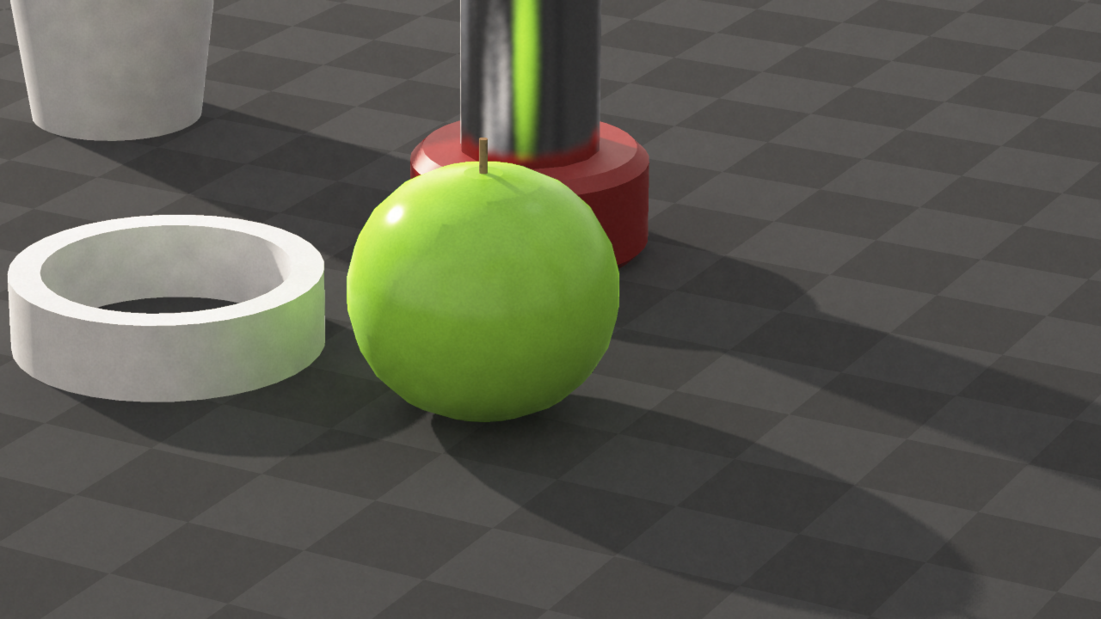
[request] Quick one: the surface at (574, 289) or the surface at (200, 59), which is farther out from the camera?
[reply] The surface at (200, 59) is further.
[request] Give an estimate of the distance between the surface at (632, 202) and the surface at (514, 6). Round it.
[reply] Estimated: 8 centimetres.
[request] If I drew a straight line from the surface at (286, 304) to the surface at (200, 59), how long would it be? Round it.
[reply] Roughly 24 centimetres.
[request] I'd like the distance from the camera to the surface at (632, 202). Round it.
[reply] Around 116 centimetres.
[request] How far from the camera would you say the surface at (494, 342) is? Round it.
[reply] Approximately 101 centimetres.
[request] Depth of the surface at (286, 304) from the viewer? Round it.
[reply] I'd say 107 centimetres.
